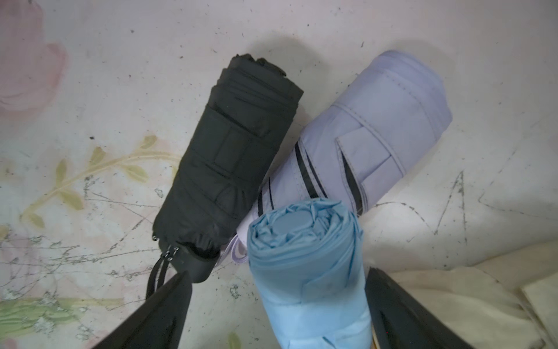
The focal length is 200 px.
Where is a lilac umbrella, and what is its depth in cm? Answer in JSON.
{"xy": [377, 120], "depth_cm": 11.6}
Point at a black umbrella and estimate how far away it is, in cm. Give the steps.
Location: (230, 156)
Edge pixels: (175, 268), (271, 63)
Apparent size = √((271 - 175)² + (268 - 63)²) = 226 px
Actual size ≈ 15.4 cm
Distance from the camera = focal length × actual size / apparent size = 200 × 15.4 / 226 = 13.6 cm
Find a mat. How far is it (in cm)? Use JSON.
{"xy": [91, 91], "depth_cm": 18.3}
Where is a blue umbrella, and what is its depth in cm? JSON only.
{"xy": [307, 271], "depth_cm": 8.7}
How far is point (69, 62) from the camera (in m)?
0.183
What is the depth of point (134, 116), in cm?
18.0
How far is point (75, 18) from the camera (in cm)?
17.8
